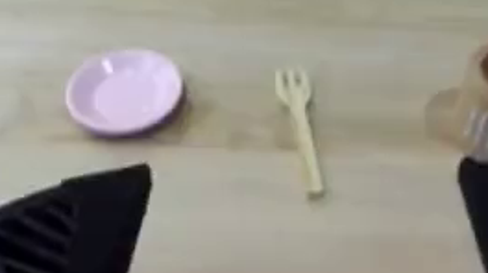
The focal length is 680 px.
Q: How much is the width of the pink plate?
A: 79 millimeters
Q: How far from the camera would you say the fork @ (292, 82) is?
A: 490 millimeters
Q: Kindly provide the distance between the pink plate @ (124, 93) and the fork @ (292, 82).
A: 119 millimeters
